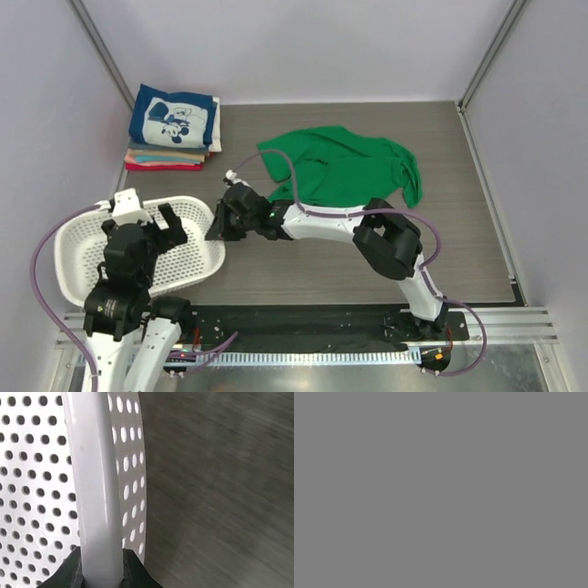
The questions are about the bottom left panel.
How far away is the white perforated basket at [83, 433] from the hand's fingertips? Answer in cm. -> 6.6 cm
